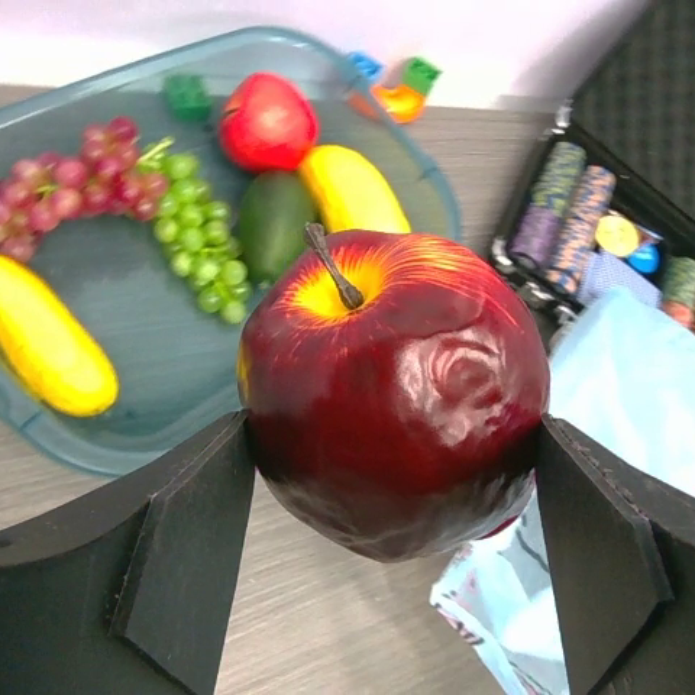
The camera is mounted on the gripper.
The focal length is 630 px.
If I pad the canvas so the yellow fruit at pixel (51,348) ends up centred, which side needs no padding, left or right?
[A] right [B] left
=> [A] right
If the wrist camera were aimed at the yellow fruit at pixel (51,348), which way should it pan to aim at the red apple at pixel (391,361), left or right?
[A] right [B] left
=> [A] right
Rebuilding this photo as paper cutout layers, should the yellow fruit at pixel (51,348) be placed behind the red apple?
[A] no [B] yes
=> [B] yes
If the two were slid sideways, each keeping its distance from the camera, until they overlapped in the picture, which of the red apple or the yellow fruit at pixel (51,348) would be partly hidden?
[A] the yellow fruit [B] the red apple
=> [A] the yellow fruit
